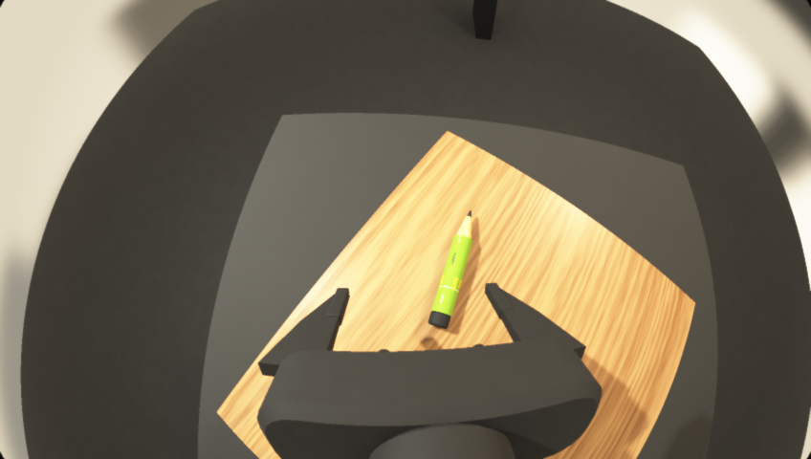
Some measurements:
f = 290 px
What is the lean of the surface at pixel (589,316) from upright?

90°

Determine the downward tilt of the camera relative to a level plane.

67°

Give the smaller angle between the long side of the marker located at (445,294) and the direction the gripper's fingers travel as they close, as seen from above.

70°

